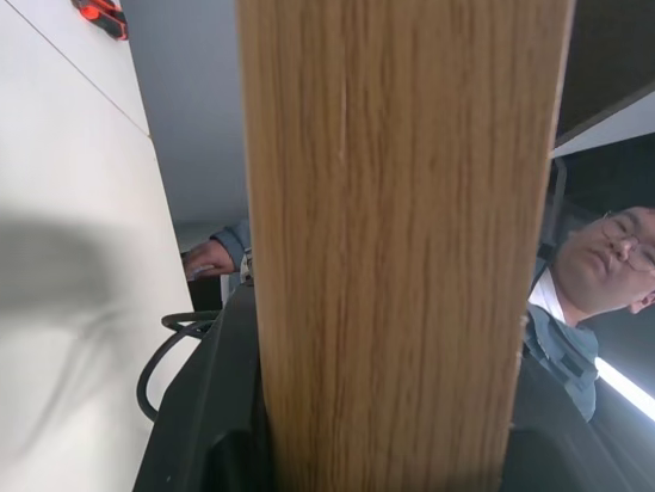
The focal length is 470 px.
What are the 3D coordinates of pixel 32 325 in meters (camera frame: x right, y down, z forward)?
(-0.178, 0.048, 0.276)

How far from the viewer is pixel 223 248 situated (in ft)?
3.528

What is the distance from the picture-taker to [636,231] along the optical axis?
84.0 cm

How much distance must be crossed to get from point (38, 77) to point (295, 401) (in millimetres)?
434

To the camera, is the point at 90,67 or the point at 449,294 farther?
the point at 90,67

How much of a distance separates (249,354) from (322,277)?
2.0cm

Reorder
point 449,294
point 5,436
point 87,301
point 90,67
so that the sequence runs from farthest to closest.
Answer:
point 90,67 > point 87,301 > point 5,436 > point 449,294

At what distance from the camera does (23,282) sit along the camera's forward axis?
27.9 cm

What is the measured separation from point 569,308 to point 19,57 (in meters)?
0.908

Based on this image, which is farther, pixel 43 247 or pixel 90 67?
pixel 90 67

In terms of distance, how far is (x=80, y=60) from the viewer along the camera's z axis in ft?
1.596

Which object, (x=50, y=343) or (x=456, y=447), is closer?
(x=456, y=447)

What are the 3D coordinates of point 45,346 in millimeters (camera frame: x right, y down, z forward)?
(-174, 63, 283)

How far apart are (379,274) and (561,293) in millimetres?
937

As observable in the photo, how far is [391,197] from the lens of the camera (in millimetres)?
51

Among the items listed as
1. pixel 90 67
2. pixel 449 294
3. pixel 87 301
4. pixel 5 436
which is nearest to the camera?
pixel 449 294

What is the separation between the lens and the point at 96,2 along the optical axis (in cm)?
53.7

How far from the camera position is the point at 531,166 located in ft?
0.168

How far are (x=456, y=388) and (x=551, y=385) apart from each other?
0.020m

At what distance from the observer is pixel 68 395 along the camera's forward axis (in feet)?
0.962

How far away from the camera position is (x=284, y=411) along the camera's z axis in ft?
0.187

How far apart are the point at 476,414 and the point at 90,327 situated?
1.143 feet

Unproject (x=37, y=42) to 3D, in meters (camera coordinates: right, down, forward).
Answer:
(-0.253, -0.179, 0.398)
